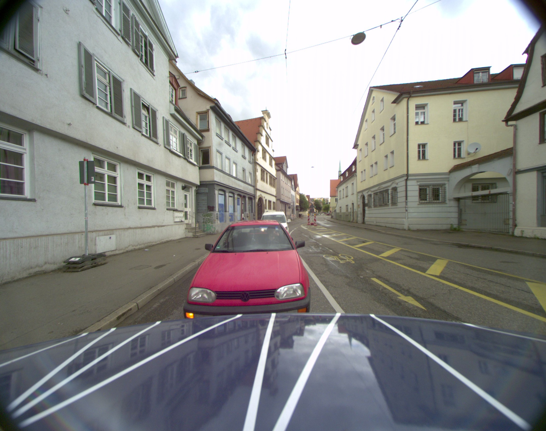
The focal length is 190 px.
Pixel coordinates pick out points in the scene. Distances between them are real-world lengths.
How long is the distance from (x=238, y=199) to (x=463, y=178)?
63.2 ft

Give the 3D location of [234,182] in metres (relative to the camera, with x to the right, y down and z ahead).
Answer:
(-3.69, -3.29, 17.92)

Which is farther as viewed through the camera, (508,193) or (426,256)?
(508,193)

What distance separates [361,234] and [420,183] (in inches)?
248

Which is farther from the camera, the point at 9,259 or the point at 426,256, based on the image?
the point at 426,256

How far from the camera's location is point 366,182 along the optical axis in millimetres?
23601

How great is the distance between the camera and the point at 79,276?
4.87 m

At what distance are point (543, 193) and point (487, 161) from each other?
341 cm

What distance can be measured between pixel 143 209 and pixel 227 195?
8156 millimetres

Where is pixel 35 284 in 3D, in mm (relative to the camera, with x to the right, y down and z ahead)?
(-5552, 1553, 4464)

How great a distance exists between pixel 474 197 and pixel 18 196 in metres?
21.5

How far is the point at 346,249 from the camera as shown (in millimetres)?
8724

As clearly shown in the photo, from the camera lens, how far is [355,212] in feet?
94.1

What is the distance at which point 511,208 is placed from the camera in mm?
10815

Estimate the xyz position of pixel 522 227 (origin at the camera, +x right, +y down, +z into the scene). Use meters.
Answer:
(13.29, 0.52, 10.27)

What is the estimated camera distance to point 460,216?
14701 millimetres

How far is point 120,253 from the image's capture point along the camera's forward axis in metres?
7.00

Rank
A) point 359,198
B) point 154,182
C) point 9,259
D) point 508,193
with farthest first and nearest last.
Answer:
point 359,198 > point 508,193 > point 154,182 > point 9,259

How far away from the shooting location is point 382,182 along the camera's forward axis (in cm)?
1929

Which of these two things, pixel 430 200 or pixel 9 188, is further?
pixel 430 200

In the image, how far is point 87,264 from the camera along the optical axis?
5.09 meters

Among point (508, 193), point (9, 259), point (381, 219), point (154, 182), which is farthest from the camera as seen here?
point (381, 219)

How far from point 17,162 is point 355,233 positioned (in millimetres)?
17128
